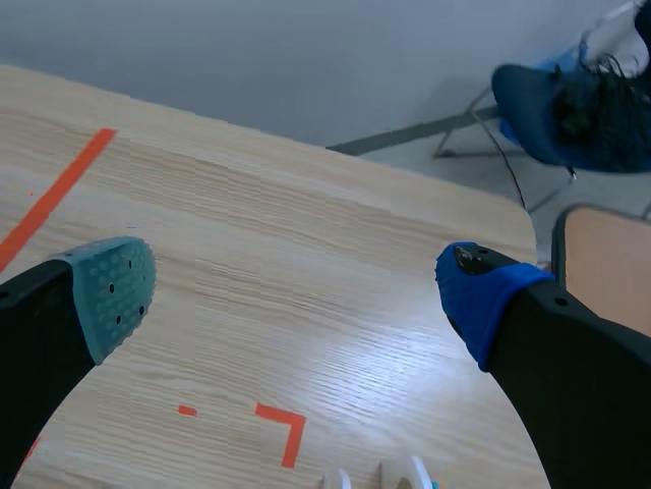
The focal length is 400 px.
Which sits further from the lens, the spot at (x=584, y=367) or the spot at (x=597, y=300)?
The spot at (x=597, y=300) is farther.
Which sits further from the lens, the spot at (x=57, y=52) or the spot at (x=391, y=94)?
The spot at (x=391, y=94) is farther.
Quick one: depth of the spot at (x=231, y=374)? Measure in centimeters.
It's 35.2 cm away.
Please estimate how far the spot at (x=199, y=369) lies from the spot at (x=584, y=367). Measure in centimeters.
That's roughly 33.6 cm.
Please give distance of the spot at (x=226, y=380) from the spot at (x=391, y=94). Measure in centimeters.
They're about 127.3 cm apart.
